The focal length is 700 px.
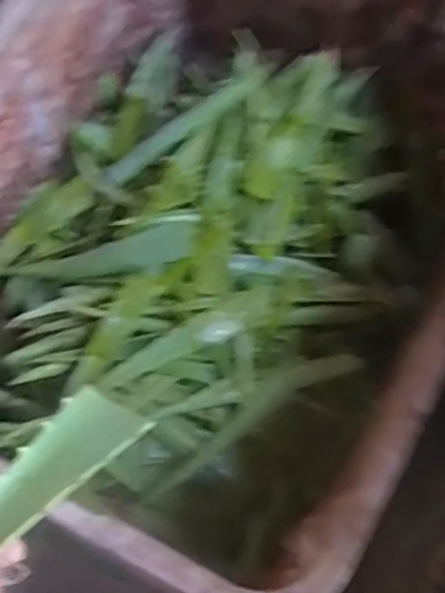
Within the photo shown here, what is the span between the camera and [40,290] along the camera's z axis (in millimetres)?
754

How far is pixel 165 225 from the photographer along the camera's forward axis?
2.253ft

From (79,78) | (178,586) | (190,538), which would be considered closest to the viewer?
(178,586)

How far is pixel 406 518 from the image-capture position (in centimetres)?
64.6

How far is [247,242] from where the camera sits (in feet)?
2.29

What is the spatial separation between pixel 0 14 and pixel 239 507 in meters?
0.51

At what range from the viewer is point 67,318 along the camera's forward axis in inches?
27.05

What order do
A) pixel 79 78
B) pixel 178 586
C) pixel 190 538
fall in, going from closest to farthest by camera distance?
pixel 178 586, pixel 190 538, pixel 79 78

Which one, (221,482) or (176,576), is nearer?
(176,576)

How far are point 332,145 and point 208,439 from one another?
1.258 feet

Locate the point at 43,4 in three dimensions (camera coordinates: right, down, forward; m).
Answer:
(-0.167, -0.262, 0.712)

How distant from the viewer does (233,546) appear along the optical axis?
659mm

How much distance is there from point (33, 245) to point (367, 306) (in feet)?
1.15

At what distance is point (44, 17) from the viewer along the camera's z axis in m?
0.70

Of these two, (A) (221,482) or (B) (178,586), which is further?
(A) (221,482)

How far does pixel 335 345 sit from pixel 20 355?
301 millimetres

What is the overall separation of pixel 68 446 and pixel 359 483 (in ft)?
0.92

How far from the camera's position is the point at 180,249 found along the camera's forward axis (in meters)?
0.69

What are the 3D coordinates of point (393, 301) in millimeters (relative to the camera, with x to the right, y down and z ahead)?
(174, 10, 737)

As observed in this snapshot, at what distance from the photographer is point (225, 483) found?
659mm

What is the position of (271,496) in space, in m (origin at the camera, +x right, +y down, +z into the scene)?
(0.049, 0.197, 0.667)

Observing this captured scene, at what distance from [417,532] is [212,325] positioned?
0.869 ft

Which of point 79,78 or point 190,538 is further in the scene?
point 79,78
